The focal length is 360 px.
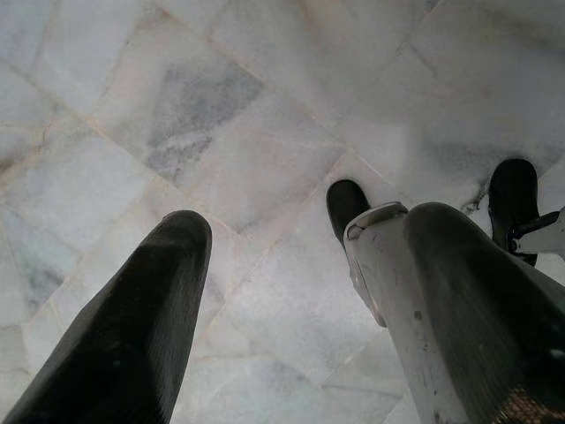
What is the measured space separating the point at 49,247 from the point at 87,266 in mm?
87

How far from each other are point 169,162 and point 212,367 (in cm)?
40.4

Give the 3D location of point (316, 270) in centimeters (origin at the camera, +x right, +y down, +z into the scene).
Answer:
(5.9, 10.7, 65.3)

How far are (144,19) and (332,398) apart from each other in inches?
30.65

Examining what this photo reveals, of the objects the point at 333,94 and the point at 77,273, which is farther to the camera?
the point at 77,273

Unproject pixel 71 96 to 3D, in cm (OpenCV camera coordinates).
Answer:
(-39.9, -21.6, 67.0)

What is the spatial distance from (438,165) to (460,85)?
13.7cm

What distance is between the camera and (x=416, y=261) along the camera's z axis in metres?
0.09

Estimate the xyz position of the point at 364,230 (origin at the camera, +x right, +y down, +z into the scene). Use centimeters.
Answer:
(6.8, 1.6, 30.4)

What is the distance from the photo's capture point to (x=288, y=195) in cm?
64.3

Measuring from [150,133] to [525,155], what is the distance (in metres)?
0.66

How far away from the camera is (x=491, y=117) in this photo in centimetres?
59.6

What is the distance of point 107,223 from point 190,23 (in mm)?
401

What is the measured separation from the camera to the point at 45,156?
2.265ft

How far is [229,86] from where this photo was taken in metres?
0.63

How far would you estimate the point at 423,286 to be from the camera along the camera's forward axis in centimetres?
9.0

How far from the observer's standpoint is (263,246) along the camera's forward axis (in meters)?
0.66

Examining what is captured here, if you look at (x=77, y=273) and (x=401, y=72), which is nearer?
(x=401, y=72)

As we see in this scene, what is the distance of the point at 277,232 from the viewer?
0.65 metres

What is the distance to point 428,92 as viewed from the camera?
0.60m
